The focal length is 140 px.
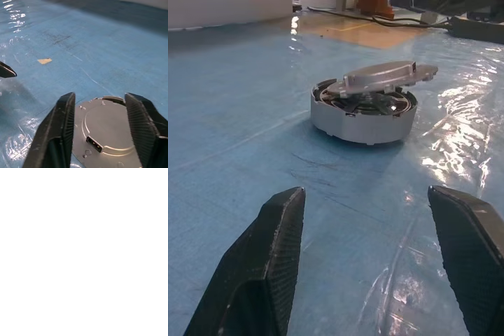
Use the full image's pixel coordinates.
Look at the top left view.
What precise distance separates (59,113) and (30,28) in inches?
19.19

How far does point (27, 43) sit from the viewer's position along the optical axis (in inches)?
15.93

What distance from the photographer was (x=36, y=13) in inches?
23.34

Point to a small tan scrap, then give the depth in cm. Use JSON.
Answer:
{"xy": [44, 61], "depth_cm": 33.8}

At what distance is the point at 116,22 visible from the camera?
476mm

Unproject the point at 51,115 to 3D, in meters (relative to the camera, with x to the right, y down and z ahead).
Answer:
(-0.017, 0.017, 0.073)

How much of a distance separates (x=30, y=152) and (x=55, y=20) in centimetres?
54.6

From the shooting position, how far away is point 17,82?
0.288 m

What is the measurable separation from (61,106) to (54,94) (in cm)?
18.6

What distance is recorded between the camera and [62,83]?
280 mm

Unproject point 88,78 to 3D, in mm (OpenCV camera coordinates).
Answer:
(10, -11, 286)

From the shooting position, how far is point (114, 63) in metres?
0.317

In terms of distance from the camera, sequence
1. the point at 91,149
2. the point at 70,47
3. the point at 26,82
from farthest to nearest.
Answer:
the point at 70,47, the point at 26,82, the point at 91,149

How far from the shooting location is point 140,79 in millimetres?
276

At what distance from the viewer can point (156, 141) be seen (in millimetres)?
62

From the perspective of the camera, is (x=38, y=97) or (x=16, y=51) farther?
(x=16, y=51)

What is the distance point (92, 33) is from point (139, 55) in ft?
0.566

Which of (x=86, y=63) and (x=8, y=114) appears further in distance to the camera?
(x=86, y=63)
